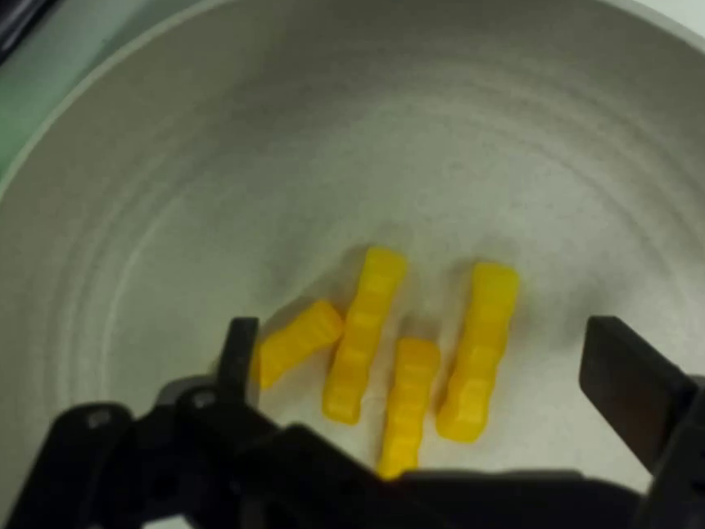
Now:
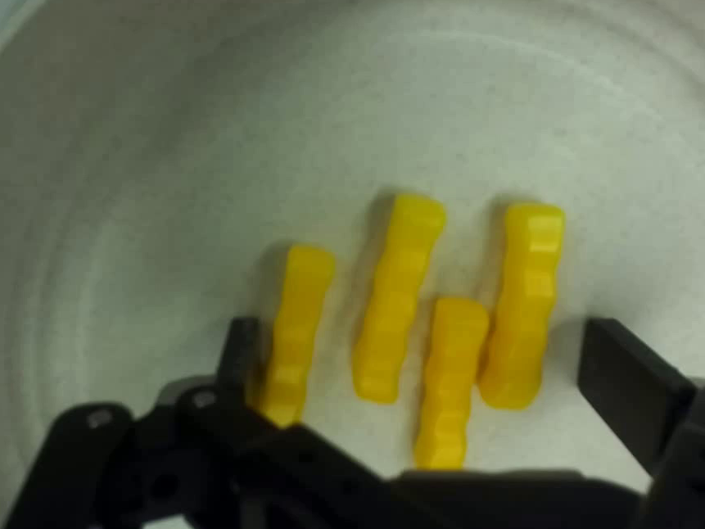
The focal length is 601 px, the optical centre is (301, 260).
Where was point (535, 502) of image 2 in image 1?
on the gripper
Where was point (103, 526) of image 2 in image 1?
on the gripper
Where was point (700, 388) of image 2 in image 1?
on the gripper
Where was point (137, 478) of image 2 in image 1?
on the gripper
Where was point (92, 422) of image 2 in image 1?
on the gripper
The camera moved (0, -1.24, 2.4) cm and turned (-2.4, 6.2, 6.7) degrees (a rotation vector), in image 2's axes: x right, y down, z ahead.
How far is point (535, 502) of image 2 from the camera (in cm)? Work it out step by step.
In image 1: it moves with the camera, so can't triangulate
Depth ~ 9.1 cm
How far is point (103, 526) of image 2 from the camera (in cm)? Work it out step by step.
In image 1: it moves with the camera, so can't triangulate
Depth ~ 9.1 cm
